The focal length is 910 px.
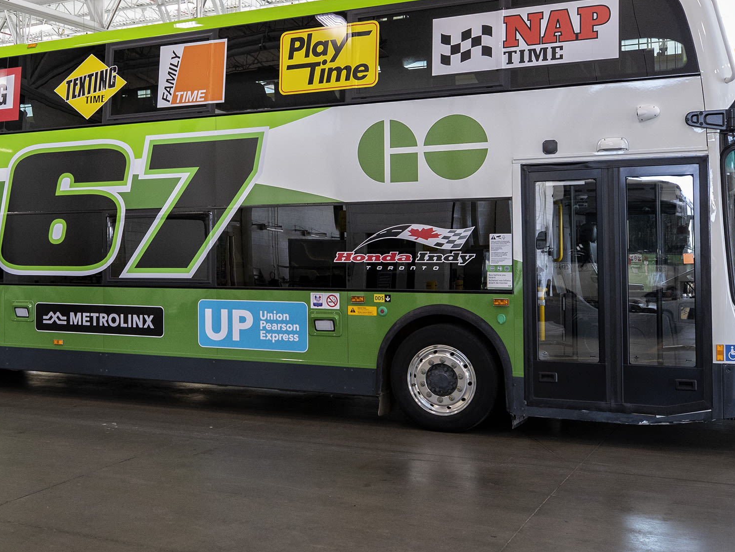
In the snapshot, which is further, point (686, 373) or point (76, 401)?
point (76, 401)

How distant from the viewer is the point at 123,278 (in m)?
8.68

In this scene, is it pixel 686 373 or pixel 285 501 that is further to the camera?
pixel 686 373

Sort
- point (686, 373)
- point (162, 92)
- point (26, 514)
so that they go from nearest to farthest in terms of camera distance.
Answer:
point (26, 514) → point (686, 373) → point (162, 92)

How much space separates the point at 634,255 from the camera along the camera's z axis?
7.17m

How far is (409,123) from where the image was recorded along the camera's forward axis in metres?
7.64

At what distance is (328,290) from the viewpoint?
791 centimetres

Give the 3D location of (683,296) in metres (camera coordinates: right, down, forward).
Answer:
(2.26, 0.14, 7.13)

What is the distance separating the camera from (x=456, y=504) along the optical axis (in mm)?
5798

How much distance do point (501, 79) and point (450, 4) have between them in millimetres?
766

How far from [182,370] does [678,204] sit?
14.6 feet

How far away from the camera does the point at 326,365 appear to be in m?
7.98

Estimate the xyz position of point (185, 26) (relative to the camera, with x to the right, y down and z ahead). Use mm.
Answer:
(-1711, -2355, 8372)

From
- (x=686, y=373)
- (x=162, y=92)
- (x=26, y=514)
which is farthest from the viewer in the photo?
(x=162, y=92)

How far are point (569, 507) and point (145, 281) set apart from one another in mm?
4485

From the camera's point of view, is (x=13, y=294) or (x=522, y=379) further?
(x=13, y=294)

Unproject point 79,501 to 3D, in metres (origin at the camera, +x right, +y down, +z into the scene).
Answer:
(-1.79, 1.41, 5.56)

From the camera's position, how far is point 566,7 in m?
7.28

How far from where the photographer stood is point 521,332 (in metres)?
7.40

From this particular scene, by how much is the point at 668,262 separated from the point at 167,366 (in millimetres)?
4426

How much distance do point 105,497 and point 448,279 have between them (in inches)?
129

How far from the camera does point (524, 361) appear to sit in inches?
292

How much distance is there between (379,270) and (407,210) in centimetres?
55
